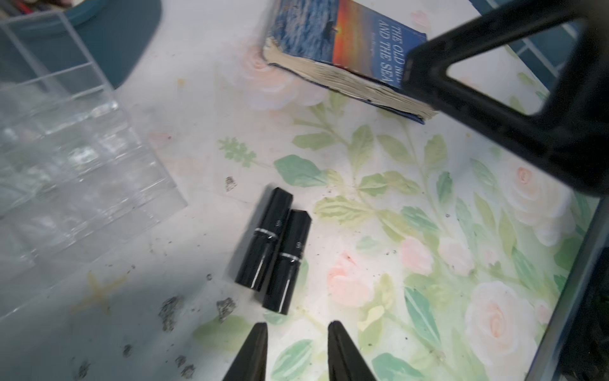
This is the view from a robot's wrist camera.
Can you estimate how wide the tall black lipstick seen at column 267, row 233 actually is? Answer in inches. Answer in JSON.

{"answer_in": 0.8}

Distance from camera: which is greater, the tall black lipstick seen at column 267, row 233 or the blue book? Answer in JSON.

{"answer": "blue book"}

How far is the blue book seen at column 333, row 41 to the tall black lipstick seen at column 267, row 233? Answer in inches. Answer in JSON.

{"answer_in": 8.4}

